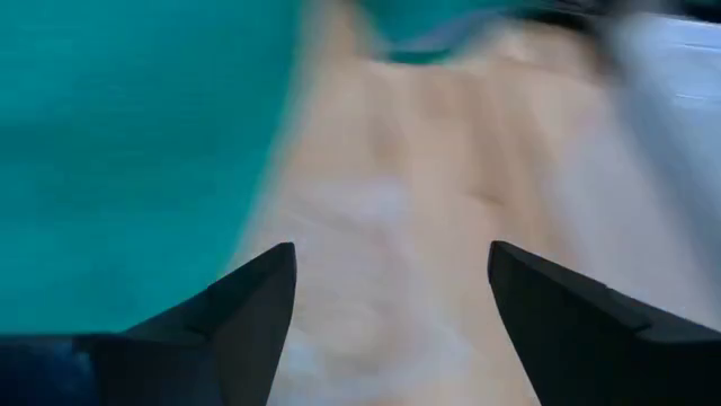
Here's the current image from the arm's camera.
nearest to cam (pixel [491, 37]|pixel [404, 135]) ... pixel [404, 135]
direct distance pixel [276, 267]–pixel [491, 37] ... 511 millimeters
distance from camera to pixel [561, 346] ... 74 millimeters
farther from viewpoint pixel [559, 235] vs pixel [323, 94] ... pixel [323, 94]
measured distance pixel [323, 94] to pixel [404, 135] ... 98 millimeters
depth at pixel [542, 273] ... 82 millimeters
